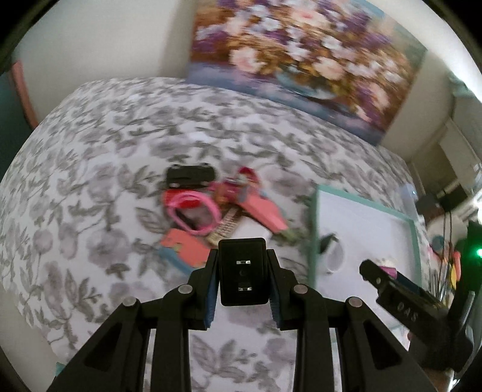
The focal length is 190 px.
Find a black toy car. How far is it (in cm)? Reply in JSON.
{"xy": [191, 176], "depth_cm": 25.0}
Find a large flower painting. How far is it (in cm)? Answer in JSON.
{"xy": [301, 54], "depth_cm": 31.1}
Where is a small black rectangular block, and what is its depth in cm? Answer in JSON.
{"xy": [242, 280], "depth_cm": 9.6}
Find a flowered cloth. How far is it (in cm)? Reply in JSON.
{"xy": [105, 151], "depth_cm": 27.1}
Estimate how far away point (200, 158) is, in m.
0.29
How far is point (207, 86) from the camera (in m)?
0.42
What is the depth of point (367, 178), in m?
0.35
